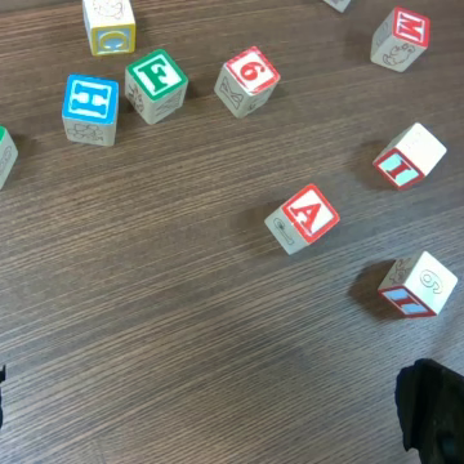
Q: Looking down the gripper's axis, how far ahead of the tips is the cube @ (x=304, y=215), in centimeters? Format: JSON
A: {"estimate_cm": 16.3}
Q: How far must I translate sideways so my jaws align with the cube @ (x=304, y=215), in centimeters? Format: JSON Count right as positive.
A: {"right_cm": 5.9}
